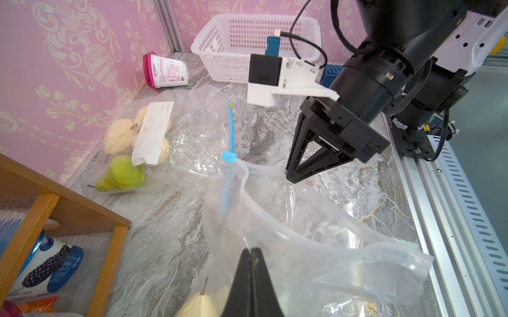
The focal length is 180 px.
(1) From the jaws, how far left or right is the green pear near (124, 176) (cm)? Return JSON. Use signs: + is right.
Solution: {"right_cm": -24.0}
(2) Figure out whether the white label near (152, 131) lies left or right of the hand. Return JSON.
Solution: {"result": "left"}
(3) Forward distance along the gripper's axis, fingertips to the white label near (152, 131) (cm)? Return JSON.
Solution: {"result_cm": 25.4}
